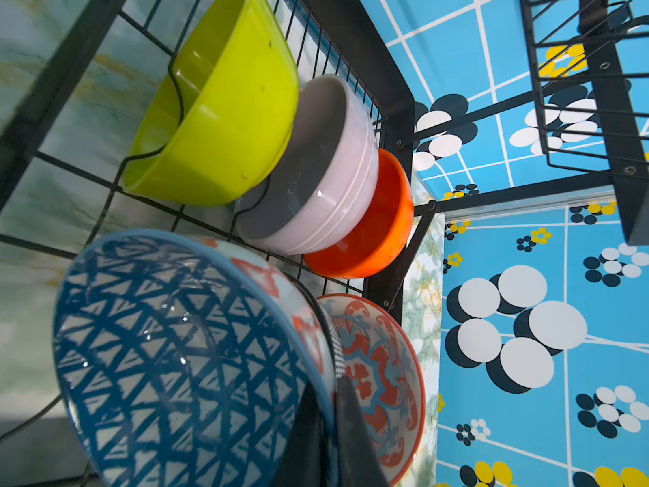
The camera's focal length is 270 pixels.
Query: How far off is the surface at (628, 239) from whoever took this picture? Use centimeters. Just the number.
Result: 17.4
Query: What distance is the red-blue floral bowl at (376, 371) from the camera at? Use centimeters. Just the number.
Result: 22.9
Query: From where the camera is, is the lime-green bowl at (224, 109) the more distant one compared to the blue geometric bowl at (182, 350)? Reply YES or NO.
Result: NO
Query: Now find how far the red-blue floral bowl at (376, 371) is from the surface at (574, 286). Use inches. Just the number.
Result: 17.9
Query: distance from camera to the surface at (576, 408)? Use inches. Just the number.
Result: 16.7
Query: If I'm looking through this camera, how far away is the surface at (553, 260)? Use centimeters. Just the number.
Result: 50.7
